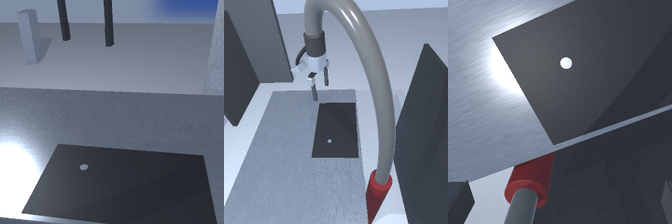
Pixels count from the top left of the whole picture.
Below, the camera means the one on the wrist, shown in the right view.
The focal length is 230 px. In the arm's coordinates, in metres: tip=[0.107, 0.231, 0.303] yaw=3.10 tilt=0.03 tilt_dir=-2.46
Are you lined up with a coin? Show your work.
Coin: pixel (566, 62)
Where the gripper would land: (578, 49)
Offset right in the image ≈ -0.021 m
Offset up in the image ≈ -0.022 m
Image right, in the arm's axes = (cos(yaw), sin(yaw)) = (cos(3.10), sin(3.10)) = (-0.999, 0.042)
Image up, in the arm's axes = (-sin(yaw), cos(yaw)) = (-0.042, -0.999)
Move = offset right × image right + offset up × image up = -0.021 × (-0.999, 0.042) + (-0.022) × (-0.042, -0.999) = (0.022, 0.021) m
Goal = tip + move = (0.107, 0.231) + (0.022, 0.021) = (0.129, 0.252) m
Distance to move = √(0.022² + 0.021²) = 0.030 m
Lined up (within 0.02 m)? 0.030 ≥ 0.02, so no
